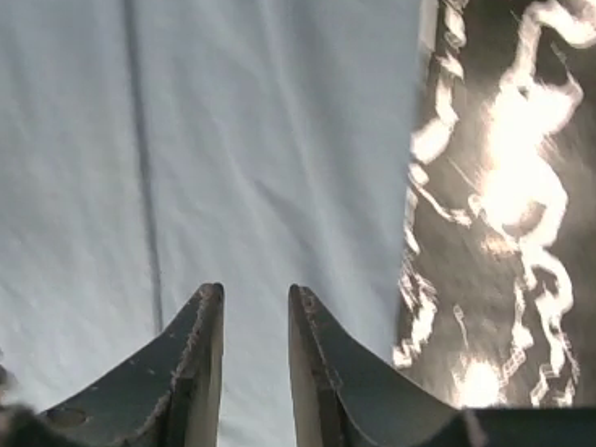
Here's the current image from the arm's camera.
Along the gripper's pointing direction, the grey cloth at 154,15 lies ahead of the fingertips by 139 millimeters.
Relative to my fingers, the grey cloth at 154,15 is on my left.
